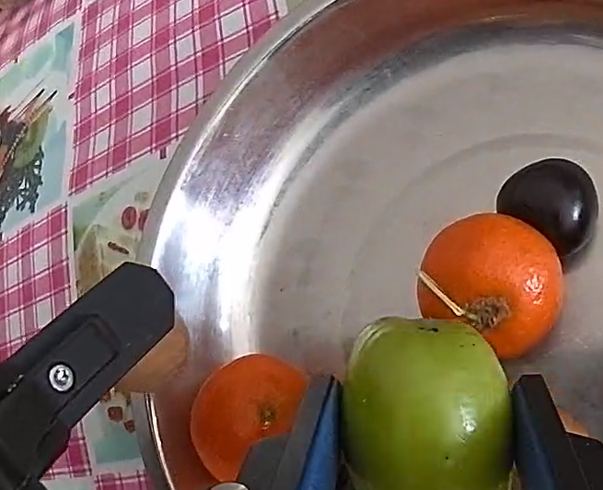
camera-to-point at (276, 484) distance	3.4 inches
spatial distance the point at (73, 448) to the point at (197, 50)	7.1 inches
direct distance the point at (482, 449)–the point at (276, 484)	1.6 inches
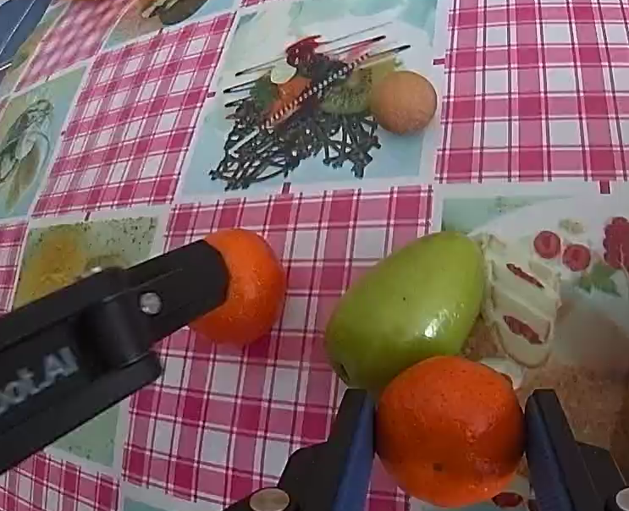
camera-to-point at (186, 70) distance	10.9 inches
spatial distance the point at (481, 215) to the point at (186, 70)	7.5 inches
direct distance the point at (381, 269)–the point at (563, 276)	2.4 inches
